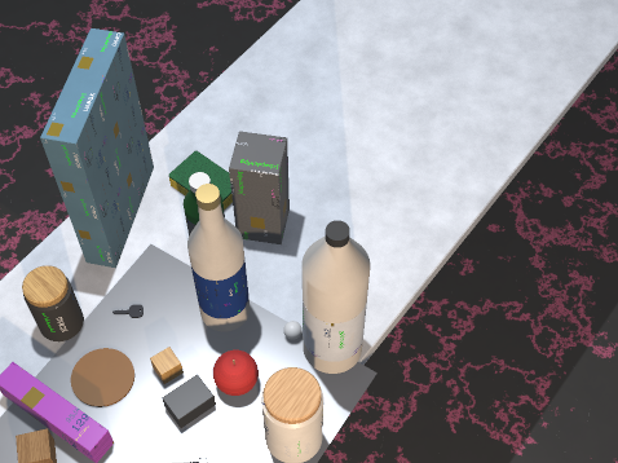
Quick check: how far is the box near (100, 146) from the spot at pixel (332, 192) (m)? 0.42
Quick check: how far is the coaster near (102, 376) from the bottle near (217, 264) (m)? 0.27
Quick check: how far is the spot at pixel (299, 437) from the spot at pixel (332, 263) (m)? 0.24
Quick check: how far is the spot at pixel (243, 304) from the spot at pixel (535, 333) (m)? 1.09
